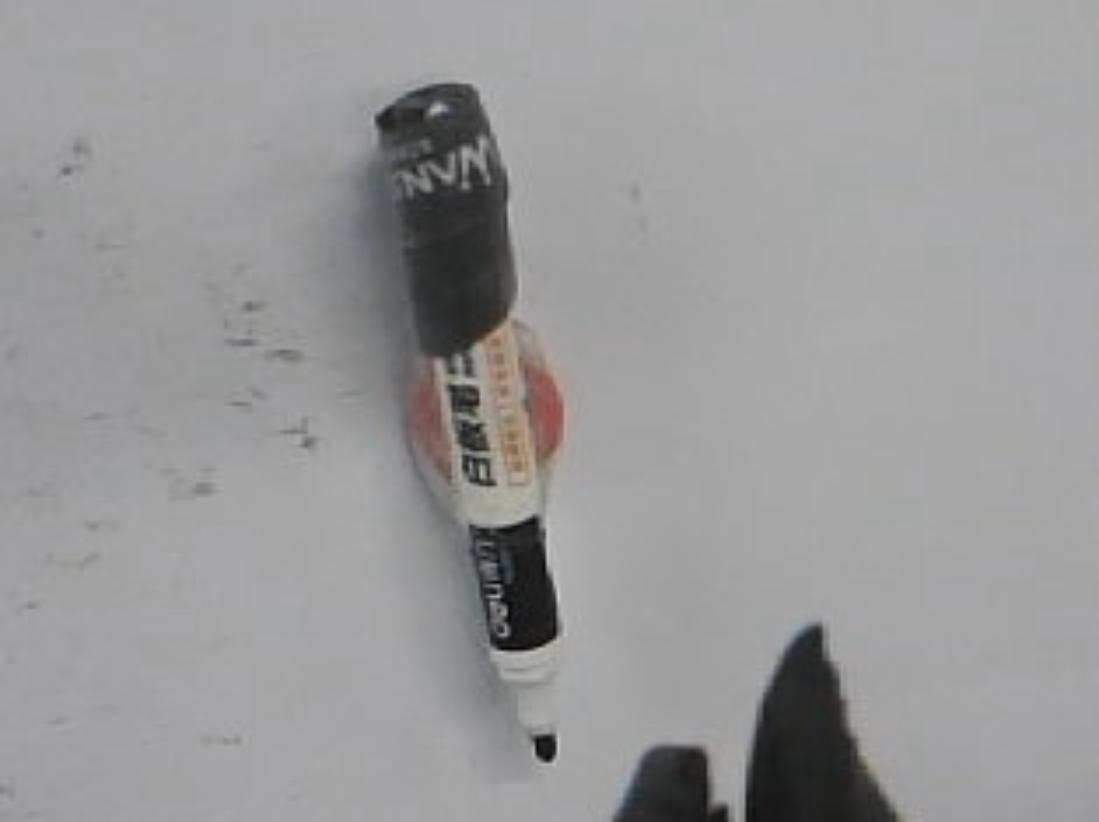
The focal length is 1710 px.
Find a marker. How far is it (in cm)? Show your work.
Position in the image: (481, 431)
Opposite edges: (414, 432), (556, 415)
Apparent size = sqrt((556 - 414)^2 + (432 - 415)^2) = 143 px
Physical size: about 2.7 cm
Distance from the camera = focal length * physical size / apparent size = 1710 * 2.7 / 143 = 32.3 cm
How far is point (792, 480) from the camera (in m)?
0.360
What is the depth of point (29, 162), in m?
0.310
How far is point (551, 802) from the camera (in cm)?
38.2
